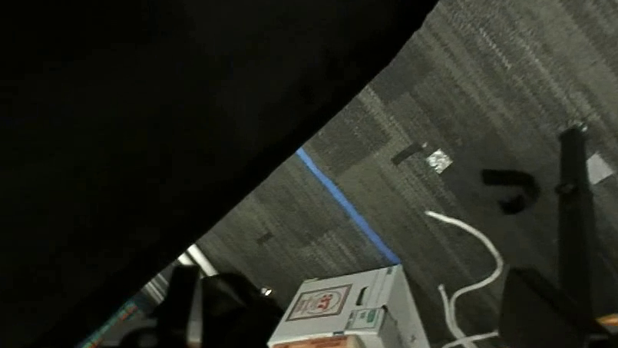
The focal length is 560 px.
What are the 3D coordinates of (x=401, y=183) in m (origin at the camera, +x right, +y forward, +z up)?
(0.252, 1.593, -0.030)

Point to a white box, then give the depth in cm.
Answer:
(346,308), 157.9 cm

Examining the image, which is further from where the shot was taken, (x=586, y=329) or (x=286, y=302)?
(x=286, y=302)

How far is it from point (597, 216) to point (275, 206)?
866mm

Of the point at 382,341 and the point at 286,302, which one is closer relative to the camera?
the point at 382,341

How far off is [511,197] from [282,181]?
63.9cm

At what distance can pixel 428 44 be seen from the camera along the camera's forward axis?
56.01 inches

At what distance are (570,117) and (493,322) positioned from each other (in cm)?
62.5

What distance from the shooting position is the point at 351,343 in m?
1.441

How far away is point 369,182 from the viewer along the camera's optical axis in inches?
64.06

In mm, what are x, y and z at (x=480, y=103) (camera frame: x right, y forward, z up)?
(411, 1437, 169)

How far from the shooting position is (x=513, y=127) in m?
1.433

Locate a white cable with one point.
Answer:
(475, 286)

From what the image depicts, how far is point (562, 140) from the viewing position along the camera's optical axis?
4.348ft

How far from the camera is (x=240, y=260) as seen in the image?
191.6 cm

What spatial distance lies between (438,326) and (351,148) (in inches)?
24.10

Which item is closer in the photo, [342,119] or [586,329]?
[586,329]

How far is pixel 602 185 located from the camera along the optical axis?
141.5cm

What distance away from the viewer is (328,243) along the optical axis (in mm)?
1759
